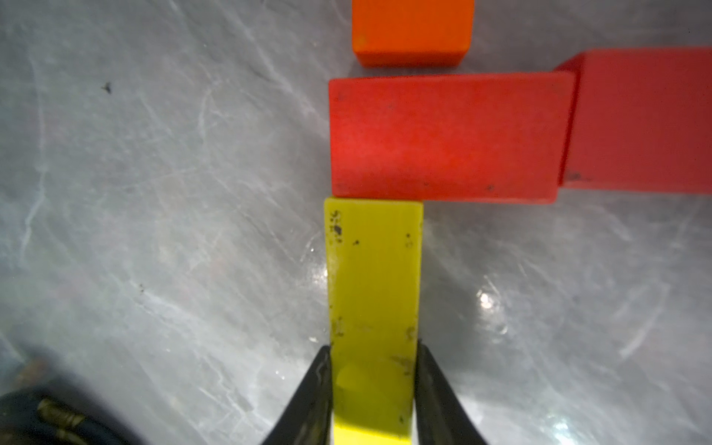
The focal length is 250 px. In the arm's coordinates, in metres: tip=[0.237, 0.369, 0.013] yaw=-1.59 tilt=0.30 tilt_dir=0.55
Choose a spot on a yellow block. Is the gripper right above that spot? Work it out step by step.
Yellow block: at (374, 230)
Spot straight below the gripper: (366, 360)
Offset right in the image ≈ 0.004 m
Offset up in the image ≈ 0.051 m
Image right, in the arm's axes = (cos(yaw), sin(yaw)) = (cos(-1.59), sin(-1.59)) = (-0.019, -1.000)
Image up, in the arm's axes = (-sin(yaw), cos(yaw)) = (1.000, -0.019)
Move = offset right · image right + offset up · image up = 0.004 · (-0.019, -1.000) + 0.051 · (1.000, -0.019) = (0.051, -0.005) m
New position = tip + move = (0.237, 0.369) + (0.051, -0.005) = (0.288, 0.364) m
Distance to move = √(0.051² + (-0.005)²) = 0.051 m
Lined up (within 0.02 m)? 0.051 ≥ 0.02, so no
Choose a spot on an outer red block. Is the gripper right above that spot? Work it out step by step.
Outer red block: at (641, 128)
Spot straight below the gripper: (366, 360)
Offset right in the image ≈ 0.066 m
Offset up in the image ≈ 0.076 m
Image right, in the arm's axes = (cos(yaw), sin(yaw)) = (cos(-1.59), sin(-1.59)) = (-0.019, -1.000)
Image up, in the arm's axes = (-sin(yaw), cos(yaw)) = (1.000, -0.019)
Move = offset right · image right + offset up · image up = 0.066 · (-0.019, -1.000) + 0.076 · (1.000, -0.019) = (0.075, -0.067) m
New position = tip + move = (0.237, 0.369) + (0.075, -0.067) = (0.312, 0.302) m
Distance to move = √(0.075² + (-0.067)²) = 0.101 m
Lined up (within 0.02 m)? 0.101 ≥ 0.02, so no
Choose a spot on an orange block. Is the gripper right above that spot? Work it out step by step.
Orange block: at (406, 33)
Spot straight below the gripper: (366, 360)
Offset right in the image ≈ 0.010 m
Offset up in the image ≈ 0.097 m
Image right, in the arm's axes = (cos(yaw), sin(yaw)) = (cos(-1.59), sin(-1.59)) = (-0.019, -1.000)
Image up, in the arm's axes = (-sin(yaw), cos(yaw)) = (1.000, -0.019)
Move = offset right · image right + offset up · image up = 0.010 · (-0.019, -1.000) + 0.097 · (1.000, -0.019) = (0.097, -0.012) m
New position = tip + move = (0.237, 0.369) + (0.097, -0.012) = (0.334, 0.357) m
Distance to move = √(0.097² + (-0.012)²) = 0.098 m
Lined up (within 0.02 m)? 0.098 ≥ 0.02, so no
